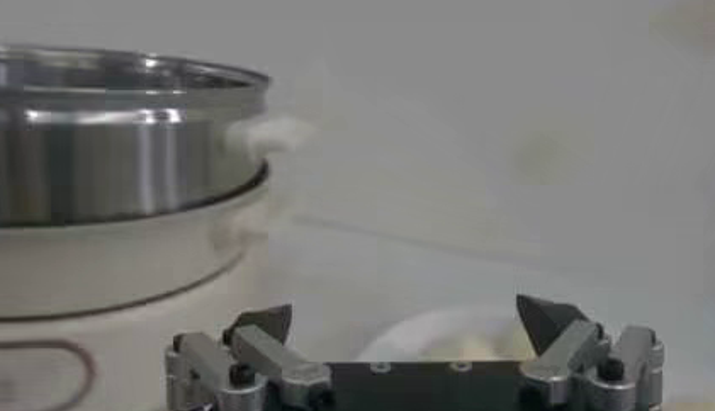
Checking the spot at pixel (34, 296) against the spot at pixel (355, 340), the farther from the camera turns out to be the spot at pixel (355, 340).
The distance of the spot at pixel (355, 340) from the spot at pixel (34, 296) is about 270 millimetres.
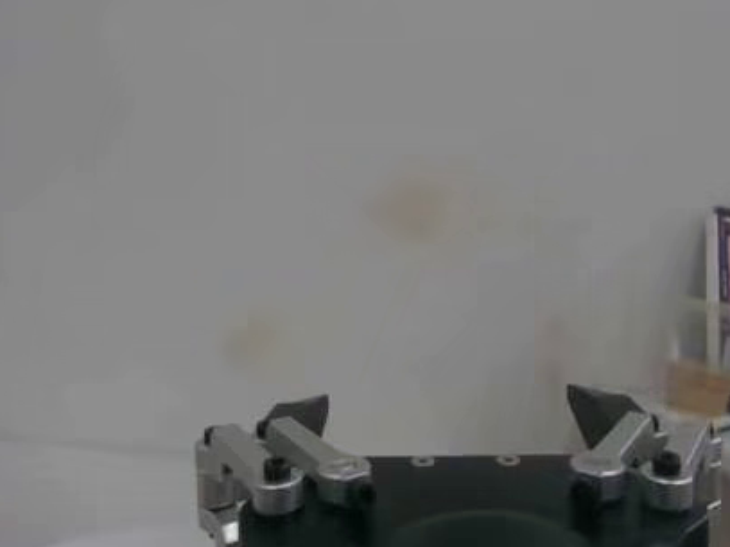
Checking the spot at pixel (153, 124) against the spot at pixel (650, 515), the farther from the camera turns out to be the spot at pixel (153, 124).
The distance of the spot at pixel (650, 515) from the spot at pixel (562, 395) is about 615 millimetres.
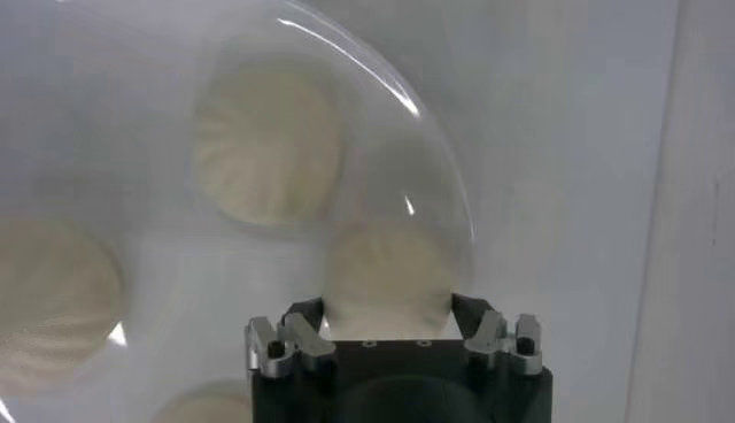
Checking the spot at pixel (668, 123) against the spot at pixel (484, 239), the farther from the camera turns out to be the spot at pixel (668, 123).
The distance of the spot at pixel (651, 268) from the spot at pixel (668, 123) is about 123 millimetres.
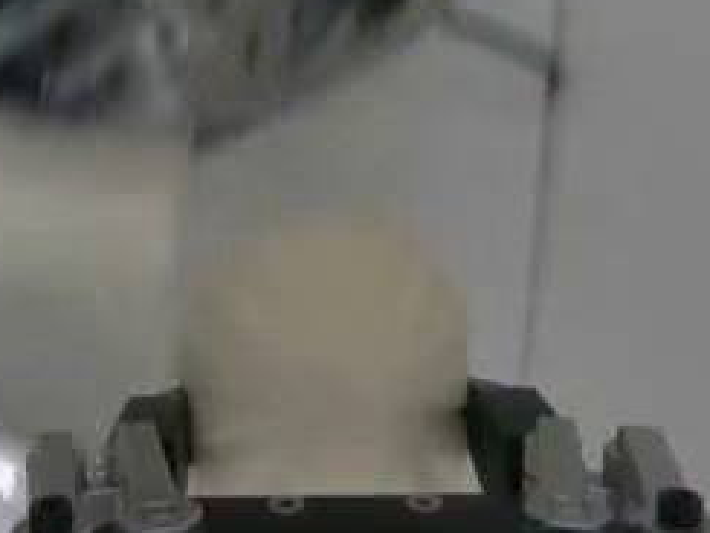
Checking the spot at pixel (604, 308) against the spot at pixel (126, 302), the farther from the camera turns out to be the spot at pixel (604, 308).
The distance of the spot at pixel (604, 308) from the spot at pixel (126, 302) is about 275 millimetres.
